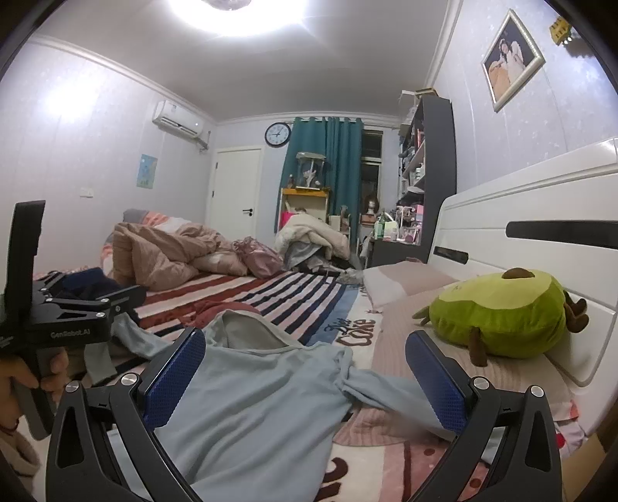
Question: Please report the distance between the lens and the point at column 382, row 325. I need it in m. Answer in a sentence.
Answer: Along the camera's viewing axis, the point at column 382, row 325 is 0.758 m out.

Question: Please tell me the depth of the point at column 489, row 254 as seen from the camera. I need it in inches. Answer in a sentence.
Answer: The estimated depth of the point at column 489, row 254 from the camera is 27.8 in.

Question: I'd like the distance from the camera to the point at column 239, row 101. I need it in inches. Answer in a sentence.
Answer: The camera sees the point at column 239, row 101 at a depth of 111.1 in.

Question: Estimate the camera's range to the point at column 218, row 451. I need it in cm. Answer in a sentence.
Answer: In this image, the depth of the point at column 218, row 451 is roughly 23.4 cm.

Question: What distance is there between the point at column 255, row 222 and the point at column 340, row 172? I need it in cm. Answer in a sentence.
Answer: The distance separating the point at column 255, row 222 and the point at column 340, row 172 is roughly 145.9 cm.

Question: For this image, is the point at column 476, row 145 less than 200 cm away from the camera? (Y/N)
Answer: Y

